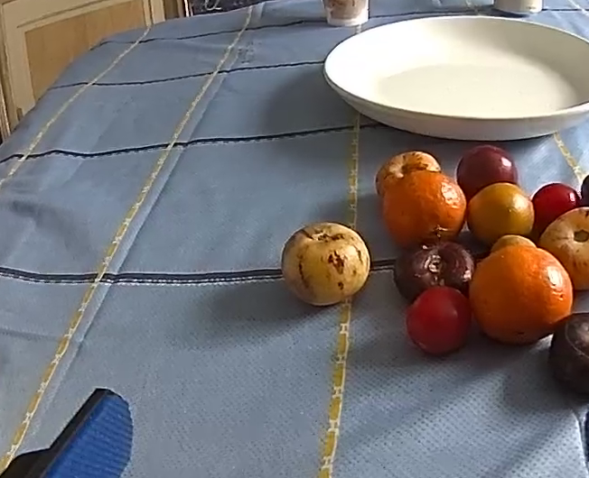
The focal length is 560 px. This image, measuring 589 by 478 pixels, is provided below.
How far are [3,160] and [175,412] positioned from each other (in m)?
0.38

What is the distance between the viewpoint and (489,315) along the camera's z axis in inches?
9.13

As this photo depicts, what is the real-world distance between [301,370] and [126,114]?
14.79 inches

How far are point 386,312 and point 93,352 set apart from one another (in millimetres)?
159

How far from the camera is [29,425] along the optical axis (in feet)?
0.82

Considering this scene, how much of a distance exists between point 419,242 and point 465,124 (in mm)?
111

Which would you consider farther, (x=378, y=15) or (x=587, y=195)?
(x=378, y=15)

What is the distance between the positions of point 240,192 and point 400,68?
0.22 metres

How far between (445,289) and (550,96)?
28.3 centimetres

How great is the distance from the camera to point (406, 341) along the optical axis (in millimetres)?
258

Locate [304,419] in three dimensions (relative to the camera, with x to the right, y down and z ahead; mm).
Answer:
(3, 77, 229)

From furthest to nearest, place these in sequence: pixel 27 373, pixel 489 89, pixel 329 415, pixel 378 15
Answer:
pixel 378 15 > pixel 489 89 > pixel 27 373 > pixel 329 415

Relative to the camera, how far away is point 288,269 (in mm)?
278

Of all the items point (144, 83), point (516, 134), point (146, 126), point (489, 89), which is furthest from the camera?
point (144, 83)

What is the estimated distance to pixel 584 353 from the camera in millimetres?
200

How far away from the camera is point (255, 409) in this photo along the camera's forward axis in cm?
24.0

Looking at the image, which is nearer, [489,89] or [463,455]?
[463,455]

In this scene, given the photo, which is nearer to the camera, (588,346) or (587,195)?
(588,346)

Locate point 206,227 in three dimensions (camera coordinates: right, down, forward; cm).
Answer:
(-5.8, -0.7, 36.2)

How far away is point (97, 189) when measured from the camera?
0.42m

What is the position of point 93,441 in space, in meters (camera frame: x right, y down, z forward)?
(-0.039, 0.038, 0.097)

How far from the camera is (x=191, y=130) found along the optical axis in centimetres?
48.1

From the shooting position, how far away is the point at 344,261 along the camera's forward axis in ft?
0.87
